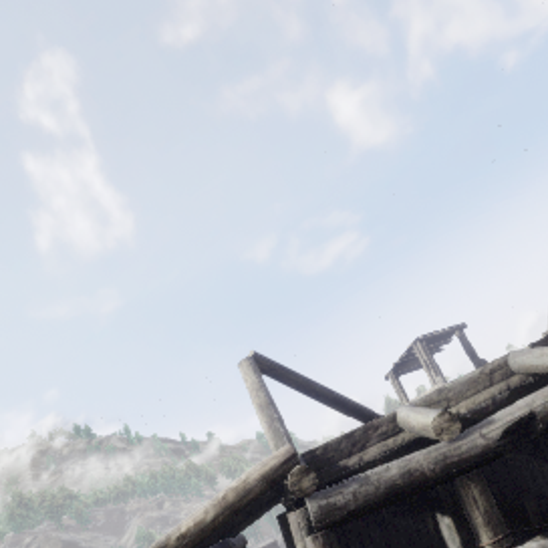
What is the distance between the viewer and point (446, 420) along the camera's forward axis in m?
8.88

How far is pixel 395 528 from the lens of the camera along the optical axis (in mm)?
10380

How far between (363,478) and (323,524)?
33.7 inches

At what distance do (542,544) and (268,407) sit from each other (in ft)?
28.5

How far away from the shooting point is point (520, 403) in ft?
29.3

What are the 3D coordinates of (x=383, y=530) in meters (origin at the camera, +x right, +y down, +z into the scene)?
(1.88, 4.45, 10.39)

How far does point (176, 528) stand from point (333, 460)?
3.22 metres

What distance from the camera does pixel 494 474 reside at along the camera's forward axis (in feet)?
34.6

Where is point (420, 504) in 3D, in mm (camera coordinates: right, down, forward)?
(2516, 4025, 10485)

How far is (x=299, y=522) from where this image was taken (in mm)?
10483

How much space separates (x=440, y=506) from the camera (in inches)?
407

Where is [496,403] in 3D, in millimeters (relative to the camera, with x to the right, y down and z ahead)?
(3931, 2360, 10928)

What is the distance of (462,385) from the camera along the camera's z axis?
36.9 feet

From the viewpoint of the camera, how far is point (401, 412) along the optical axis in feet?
35.6

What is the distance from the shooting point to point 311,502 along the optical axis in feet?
28.2
